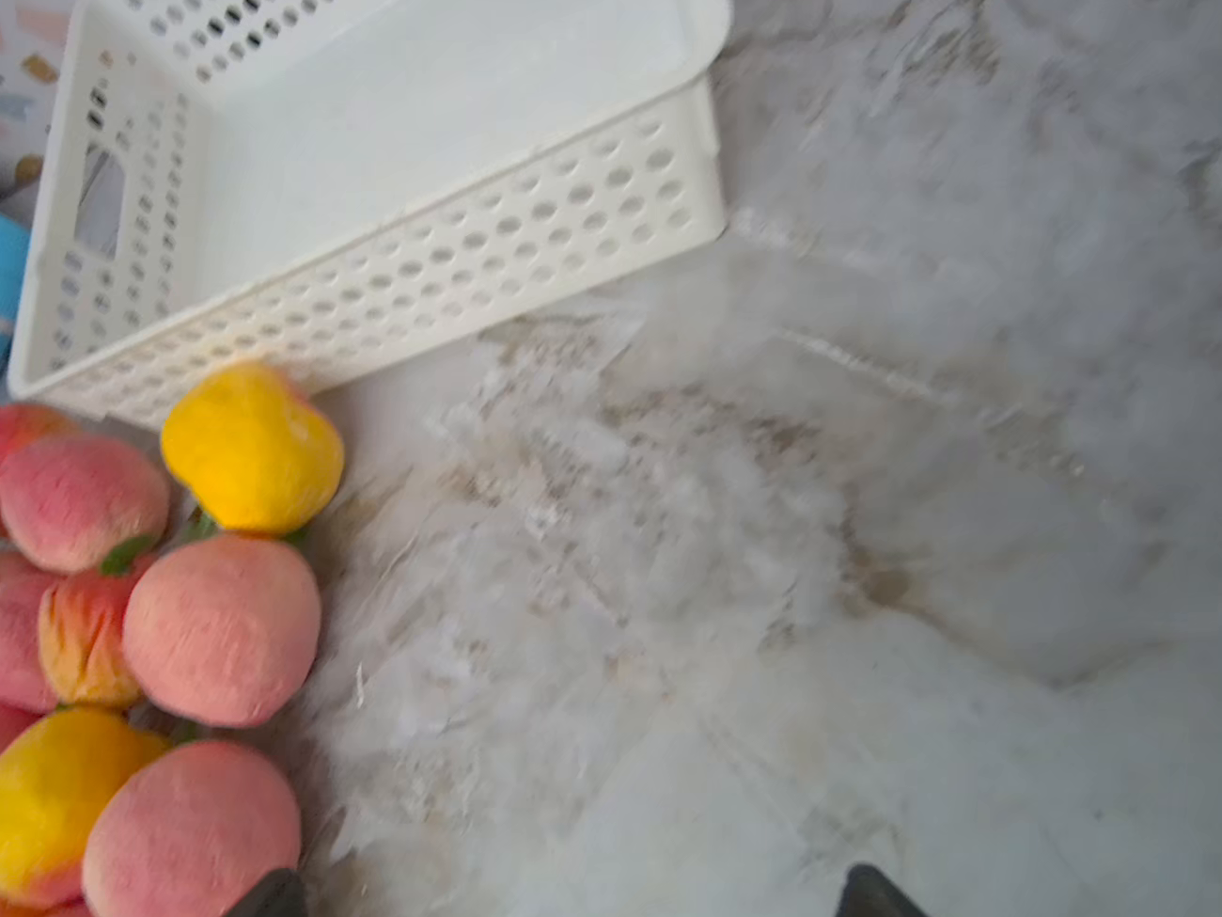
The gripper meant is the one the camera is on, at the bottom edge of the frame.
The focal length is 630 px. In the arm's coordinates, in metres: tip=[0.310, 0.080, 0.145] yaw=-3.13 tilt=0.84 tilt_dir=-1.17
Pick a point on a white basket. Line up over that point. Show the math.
White basket: at (401, 158)
Going straight down, the gripper lands at: (734, 820)
Offset right in the image ~ -0.153 m
Offset up in the image ~ 0.305 m
Image right, in the arm's axes = (cos(yaw), sin(yaw)) = (cos(-3.13), sin(-3.13)) = (-1.000, -0.012)
Image up, in the arm's axes = (-sin(yaw), cos(yaw)) = (0.012, -1.000)
Move = offset right * image right + offset up * image up = -0.153 * (-1.000, -0.012) + 0.305 * (0.012, -1.000) = (0.157, -0.303) m
Goal = tip + move = (0.310, 0.080) + (0.157, -0.303) = (0.467, -0.223) m
Length of the move = sqrt(0.157**2 + (-0.303)**2) = 0.341 m
Lined up to begin with (within 0.02 m)? 0.341 >= 0.02, so no
